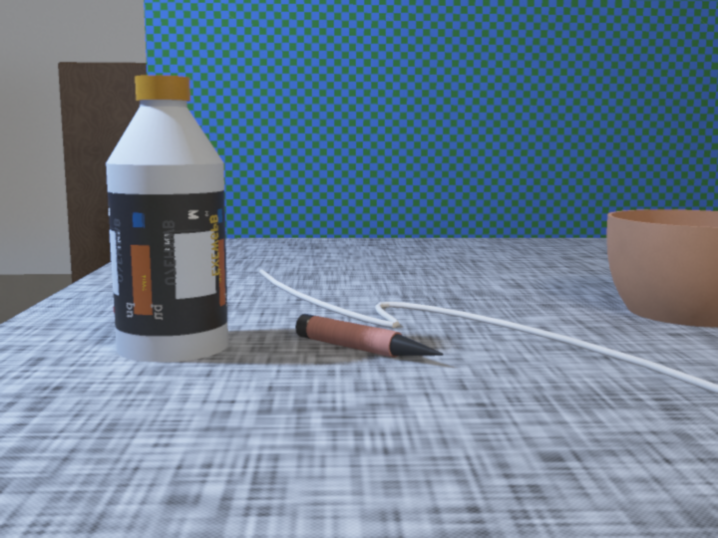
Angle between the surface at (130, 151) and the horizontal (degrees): 58°
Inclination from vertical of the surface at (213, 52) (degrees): 0°
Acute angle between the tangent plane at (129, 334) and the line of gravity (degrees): 1°
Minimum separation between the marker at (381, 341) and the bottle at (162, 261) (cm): 4.1 centimeters
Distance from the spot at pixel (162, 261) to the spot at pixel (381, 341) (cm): 13.0 centimeters
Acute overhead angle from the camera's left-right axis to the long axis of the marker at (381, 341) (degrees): 38°
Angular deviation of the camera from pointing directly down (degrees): 80°
